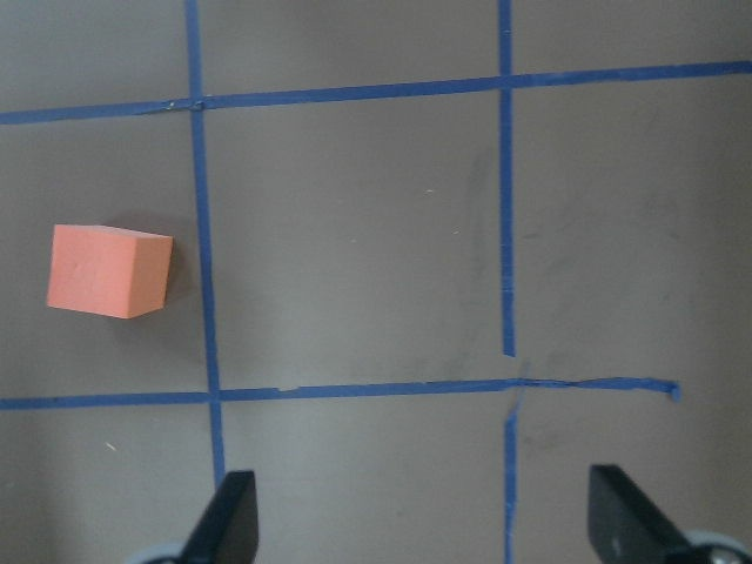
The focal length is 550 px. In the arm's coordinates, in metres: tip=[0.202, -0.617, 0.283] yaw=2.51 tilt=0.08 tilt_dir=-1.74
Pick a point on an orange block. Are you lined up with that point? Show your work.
Orange block: at (108, 270)
Going straight down, the gripper lands at: (409, 343)
Gap right in the picture ≈ -0.212 m
Gap up in the picture ≈ 0.066 m
Picture right, in the arm's axes = (cos(yaw), sin(yaw)) = (cos(2.51), sin(2.51)) = (-0.807, 0.590)
Picture up, in the arm's axes = (-sin(yaw), cos(yaw)) = (-0.590, -0.807)
Move = gap right × picture right + gap up × picture up = -0.212 × (-0.807, 0.590) + 0.066 × (-0.590, -0.807) = (0.132, -0.178) m
Goal = tip + move = (0.202, -0.617) + (0.132, -0.178) = (0.334, -0.795) m
Length of the move = √(0.132² + (-0.178)²) = 0.222 m
Lined up (within 0.02 m)? 0.222 ≥ 0.02, so no
